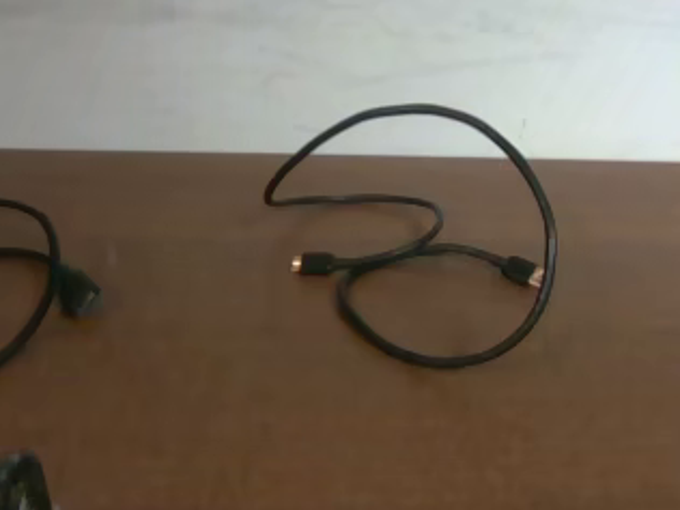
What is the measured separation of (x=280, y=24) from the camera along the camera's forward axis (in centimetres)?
57.1

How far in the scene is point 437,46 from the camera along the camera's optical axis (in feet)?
1.875

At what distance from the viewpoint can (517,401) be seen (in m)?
0.352

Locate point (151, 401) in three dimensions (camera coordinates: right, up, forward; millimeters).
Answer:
(-93, -73, 358)

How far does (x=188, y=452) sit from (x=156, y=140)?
0.367 meters

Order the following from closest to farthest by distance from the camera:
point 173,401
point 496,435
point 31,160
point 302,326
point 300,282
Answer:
point 496,435 < point 173,401 < point 302,326 < point 300,282 < point 31,160

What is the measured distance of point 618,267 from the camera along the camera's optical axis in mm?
461

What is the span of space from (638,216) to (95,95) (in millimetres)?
457

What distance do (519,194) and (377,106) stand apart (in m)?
0.145

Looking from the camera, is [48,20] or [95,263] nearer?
[95,263]

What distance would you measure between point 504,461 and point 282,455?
102mm

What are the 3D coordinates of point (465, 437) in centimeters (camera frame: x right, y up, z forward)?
(6.1, -8.8, 33.2)

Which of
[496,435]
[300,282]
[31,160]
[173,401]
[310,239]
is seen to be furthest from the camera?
[31,160]

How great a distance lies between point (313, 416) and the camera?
13.63 inches

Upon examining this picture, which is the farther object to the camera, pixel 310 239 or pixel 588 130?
pixel 588 130

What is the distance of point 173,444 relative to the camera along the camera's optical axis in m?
0.333

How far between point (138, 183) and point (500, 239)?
0.289 metres

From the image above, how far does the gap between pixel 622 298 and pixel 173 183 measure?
352mm

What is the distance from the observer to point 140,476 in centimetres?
31.7

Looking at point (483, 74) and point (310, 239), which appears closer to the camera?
point (310, 239)

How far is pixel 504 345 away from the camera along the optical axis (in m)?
0.386

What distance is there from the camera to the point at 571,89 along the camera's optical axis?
58.4 cm

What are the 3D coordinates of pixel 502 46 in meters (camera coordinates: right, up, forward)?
(0.135, 0.173, 0.568)
